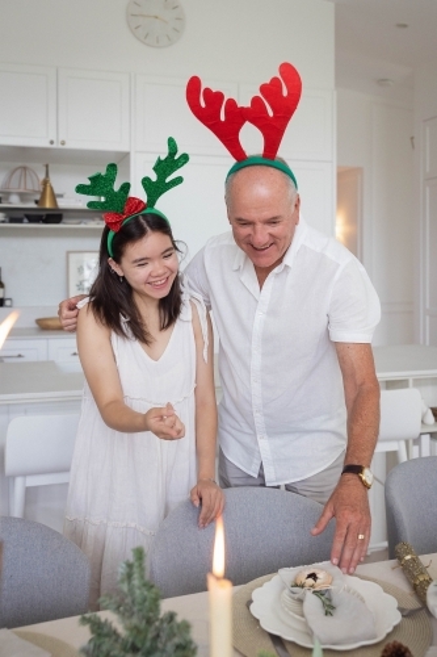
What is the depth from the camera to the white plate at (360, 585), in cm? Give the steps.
Edge pixels: (248, 608), (401, 616)
Real size across the view ≈ 23.3 cm
Size in pixels = √((401 − 248)² + (616 − 608)²) = 153 px
Focal length ≈ 670 px
Depth = focal length × real size / size in pixels = 670 × 23.3 / 153 = 102.0 cm
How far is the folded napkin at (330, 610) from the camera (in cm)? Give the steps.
Edge pixels: (279, 571), (374, 636)
Real size across the view ≈ 16.8 cm
Size in pixels = √((374 − 279)² + (636 − 571)²) = 115 px
Depth = focal length × real size / size in pixels = 670 × 16.8 / 115 = 97.9 cm
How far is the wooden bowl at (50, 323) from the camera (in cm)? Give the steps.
Edge pixels: (36, 323), (61, 322)
Real size across the view ≈ 16.3 cm
Size in pixels = √((61 − 36)² + (323 − 322)²) = 25 px
Depth = focal length × real size / size in pixels = 670 × 16.3 / 25 = 436.8 cm
